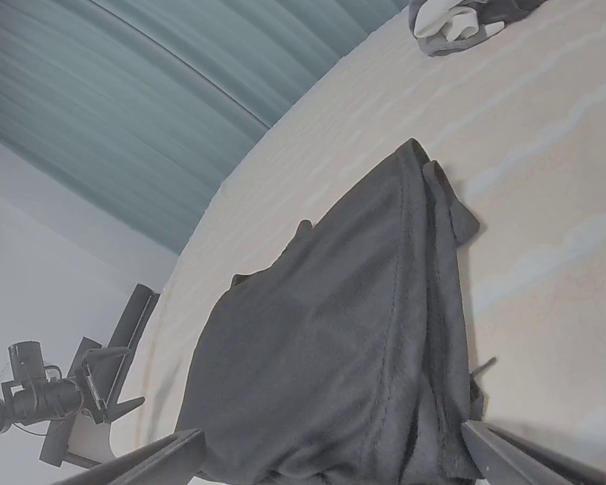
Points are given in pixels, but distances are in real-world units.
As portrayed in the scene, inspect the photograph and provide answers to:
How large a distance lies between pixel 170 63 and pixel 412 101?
1.73 m

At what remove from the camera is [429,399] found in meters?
0.09

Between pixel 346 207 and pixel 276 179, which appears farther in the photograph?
pixel 276 179

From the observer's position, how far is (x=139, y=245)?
240.7 centimetres

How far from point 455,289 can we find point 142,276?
2.67 metres

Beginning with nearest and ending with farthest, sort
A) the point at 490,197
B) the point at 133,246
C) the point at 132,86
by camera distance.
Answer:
the point at 490,197
the point at 132,86
the point at 133,246

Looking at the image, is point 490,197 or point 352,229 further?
point 352,229

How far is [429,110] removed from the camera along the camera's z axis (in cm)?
25.9

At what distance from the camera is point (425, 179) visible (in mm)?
156

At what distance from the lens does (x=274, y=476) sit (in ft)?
0.41

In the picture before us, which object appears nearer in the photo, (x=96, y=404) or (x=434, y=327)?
(x=434, y=327)

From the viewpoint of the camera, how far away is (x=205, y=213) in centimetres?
137.3

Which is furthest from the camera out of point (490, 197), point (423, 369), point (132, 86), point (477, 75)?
point (132, 86)

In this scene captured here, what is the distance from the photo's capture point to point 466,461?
6.5cm

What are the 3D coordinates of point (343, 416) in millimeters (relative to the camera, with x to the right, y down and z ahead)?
(18, 79, 110)

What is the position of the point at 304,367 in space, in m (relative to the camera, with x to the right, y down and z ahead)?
(0.000, 0.071, 0.148)

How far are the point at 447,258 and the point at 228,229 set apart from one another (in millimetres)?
602

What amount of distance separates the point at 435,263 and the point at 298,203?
0.891 feet

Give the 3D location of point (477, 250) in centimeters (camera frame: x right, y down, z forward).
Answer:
(9.2, 0.2, 13.1)

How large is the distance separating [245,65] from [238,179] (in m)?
0.81

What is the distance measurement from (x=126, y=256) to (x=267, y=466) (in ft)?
8.75

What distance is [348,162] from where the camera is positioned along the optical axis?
0.33 m

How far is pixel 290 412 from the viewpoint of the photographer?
0.14 meters
